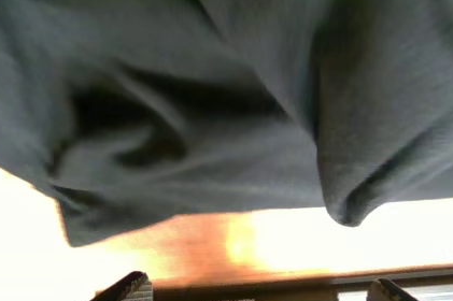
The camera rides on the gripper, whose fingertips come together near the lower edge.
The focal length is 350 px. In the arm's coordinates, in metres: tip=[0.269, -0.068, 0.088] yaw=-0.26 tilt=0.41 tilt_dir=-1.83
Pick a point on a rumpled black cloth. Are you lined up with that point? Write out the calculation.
Rumpled black cloth: pixel (271, 91)
Spot straight below the gripper: (261, 79)
Error right in the picture ≈ 0.005 m
Error up in the picture ≈ -0.008 m
Picture right, in the arm's axes = (cos(yaw), sin(yaw)) = (cos(-0.26), sin(-0.26)) = (0.966, -0.257)
Picture up, in the arm's axes = (-sin(yaw), cos(yaw)) = (0.257, 0.966)
Move = error right × picture right + error up × picture up = 0.005 × (0.966, -0.257) + (-0.008) × (0.257, 0.966) = (0.003, -0.009) m
Target = tip + move = (0.269, -0.068) + (0.003, -0.009) = (0.272, -0.077) m
Distance to move = √(0.003² + (-0.009)²) = 0.009 m
Lined up (within 0.02 m)? 0.009 < 0.02, so yes
